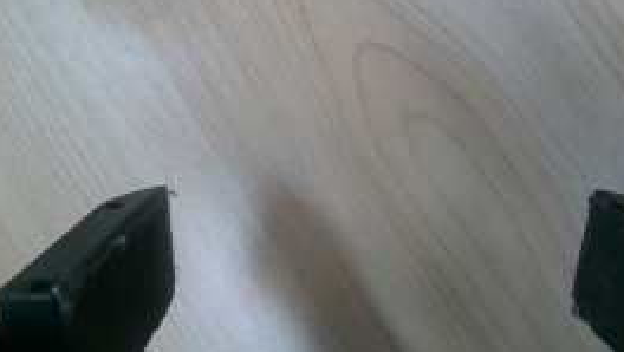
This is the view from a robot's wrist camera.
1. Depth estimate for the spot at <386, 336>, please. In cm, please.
12.7
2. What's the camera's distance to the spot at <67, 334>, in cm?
6.3
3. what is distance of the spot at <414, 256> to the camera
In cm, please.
12.8
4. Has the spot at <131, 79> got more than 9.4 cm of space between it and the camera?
Yes
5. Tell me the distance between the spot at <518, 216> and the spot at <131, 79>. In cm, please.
10.7
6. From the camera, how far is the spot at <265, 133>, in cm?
13.5
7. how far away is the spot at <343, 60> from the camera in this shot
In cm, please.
13.3
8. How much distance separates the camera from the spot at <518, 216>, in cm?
12.5
